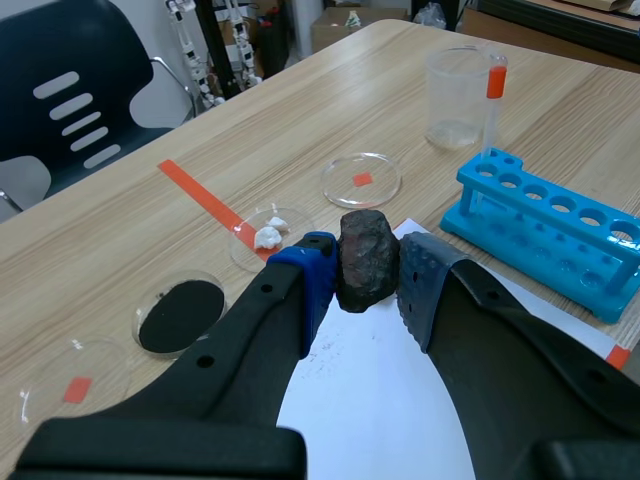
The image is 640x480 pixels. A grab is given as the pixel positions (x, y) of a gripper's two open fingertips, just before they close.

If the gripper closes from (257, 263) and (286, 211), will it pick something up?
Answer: Yes

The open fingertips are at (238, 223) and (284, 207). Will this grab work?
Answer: No

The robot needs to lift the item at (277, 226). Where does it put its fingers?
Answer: [[253, 233], [292, 238]]

